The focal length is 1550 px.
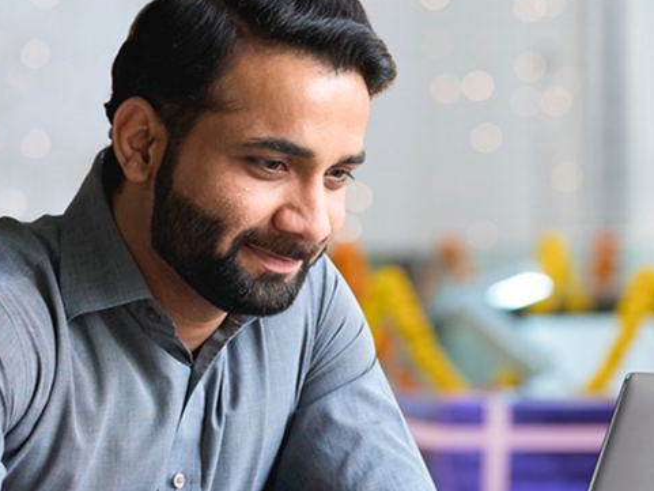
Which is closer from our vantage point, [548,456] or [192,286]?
[192,286]

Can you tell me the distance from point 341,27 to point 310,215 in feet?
0.67

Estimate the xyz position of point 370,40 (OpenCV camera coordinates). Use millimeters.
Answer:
(47, -220, 1672)

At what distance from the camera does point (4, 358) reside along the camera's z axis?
1.51 metres

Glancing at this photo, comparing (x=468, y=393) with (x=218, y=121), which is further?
(x=468, y=393)

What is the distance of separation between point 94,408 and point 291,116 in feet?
1.20

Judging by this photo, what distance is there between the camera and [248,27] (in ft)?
5.42

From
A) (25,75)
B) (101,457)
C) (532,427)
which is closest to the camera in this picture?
(101,457)

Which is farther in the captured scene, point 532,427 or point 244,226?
point 532,427

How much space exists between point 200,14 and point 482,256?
151 inches

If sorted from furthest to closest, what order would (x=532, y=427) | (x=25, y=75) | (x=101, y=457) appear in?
1. (x=25, y=75)
2. (x=532, y=427)
3. (x=101, y=457)

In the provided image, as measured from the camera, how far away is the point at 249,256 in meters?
1.64

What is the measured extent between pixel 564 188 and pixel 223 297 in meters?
4.03

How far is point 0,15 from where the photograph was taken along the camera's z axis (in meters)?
5.01

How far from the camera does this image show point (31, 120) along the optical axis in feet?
16.5

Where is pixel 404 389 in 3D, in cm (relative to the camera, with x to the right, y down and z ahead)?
(25, 47, 509)

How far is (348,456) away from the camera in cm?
180

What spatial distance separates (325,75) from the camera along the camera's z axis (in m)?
1.63

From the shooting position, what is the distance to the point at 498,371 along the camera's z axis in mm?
5180

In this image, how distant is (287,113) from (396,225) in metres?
3.77

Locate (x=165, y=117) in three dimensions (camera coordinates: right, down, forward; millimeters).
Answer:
(-176, -139, 1695)

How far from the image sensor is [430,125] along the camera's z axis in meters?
5.44

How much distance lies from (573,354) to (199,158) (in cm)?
378
